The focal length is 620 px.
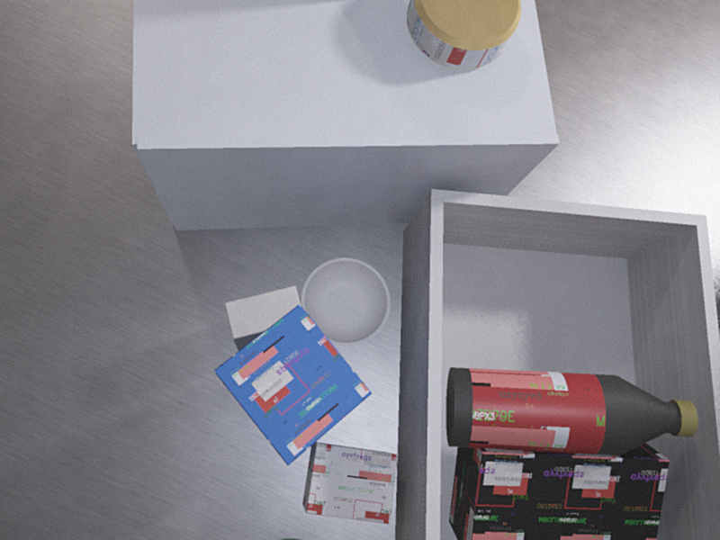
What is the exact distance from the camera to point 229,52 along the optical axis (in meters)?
0.470

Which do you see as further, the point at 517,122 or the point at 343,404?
the point at 517,122

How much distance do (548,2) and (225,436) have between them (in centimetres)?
62.3

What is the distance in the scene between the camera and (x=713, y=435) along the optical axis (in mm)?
525

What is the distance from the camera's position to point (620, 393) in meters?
0.501

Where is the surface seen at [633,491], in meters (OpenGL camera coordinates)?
(0.233, -0.189, -0.527)

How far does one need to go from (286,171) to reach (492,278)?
266 millimetres

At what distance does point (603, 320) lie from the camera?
658 mm

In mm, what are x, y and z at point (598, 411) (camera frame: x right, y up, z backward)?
(190, -113, -494)

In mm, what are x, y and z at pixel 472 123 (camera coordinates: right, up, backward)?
(88, 114, -483)

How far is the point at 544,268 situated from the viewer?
0.663 metres

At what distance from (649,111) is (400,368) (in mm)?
434

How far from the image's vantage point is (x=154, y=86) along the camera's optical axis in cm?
45.5

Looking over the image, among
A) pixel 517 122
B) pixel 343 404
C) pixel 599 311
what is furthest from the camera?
pixel 599 311

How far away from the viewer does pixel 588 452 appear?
1.667ft

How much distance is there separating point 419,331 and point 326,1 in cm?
28.3

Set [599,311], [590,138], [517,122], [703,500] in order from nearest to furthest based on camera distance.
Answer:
[517,122] < [703,500] < [599,311] < [590,138]

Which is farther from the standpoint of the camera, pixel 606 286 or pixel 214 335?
pixel 606 286

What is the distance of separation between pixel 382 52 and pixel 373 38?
0.015 meters

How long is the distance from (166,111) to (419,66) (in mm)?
198

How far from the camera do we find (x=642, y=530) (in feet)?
1.751

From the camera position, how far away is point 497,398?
1.639 ft
